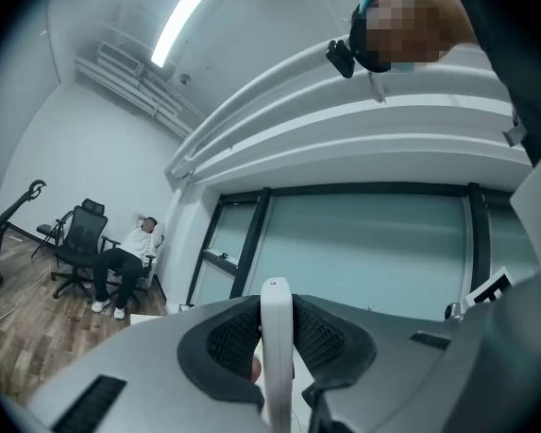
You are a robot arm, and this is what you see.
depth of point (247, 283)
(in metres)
It's roughly 1.27 meters from the lens.
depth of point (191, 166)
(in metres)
It's roughly 1.87 meters from the lens.
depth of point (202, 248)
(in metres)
It's roughly 1.89 meters from the lens.
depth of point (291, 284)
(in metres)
It's roughly 1.03 meters from the lens.
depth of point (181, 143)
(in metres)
It's roughly 2.47 meters from the lens.
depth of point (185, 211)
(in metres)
It's roughly 2.14 meters from the lens.
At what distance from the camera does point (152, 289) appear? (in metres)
Roughly 1.80 meters from the viewpoint.
